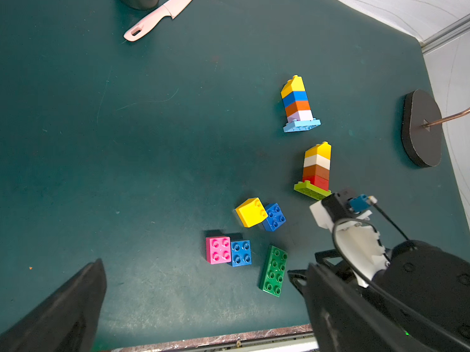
[request] Is 12 cm forward too far, in the sense that the gripper's fingertips would go past the tipped yellow brick at pixel (250, 212)?
[reply] No.
[request] Does a leftward translation of the gripper move it away from the tipped yellow brick at pixel (250, 212)?
[reply] Yes.
[request] Can you tell me which way the gripper should slide sideways to avoid the long green brick at pixel (273, 270)?
[reply] Left.
[request] With respect to the picture, does the long green brick at pixel (273, 270) head down or up to reach the tipped yellow brick at pixel (250, 212)?
[reply] Up.
[request] Hey, is the pink brick at pixel (217, 250) off to the right of your fingertips?
[reply] Yes.
[request] moving the gripper 40 cm forward: do the fingertips end up past the long green brick at pixel (273, 270)?
[reply] Yes.
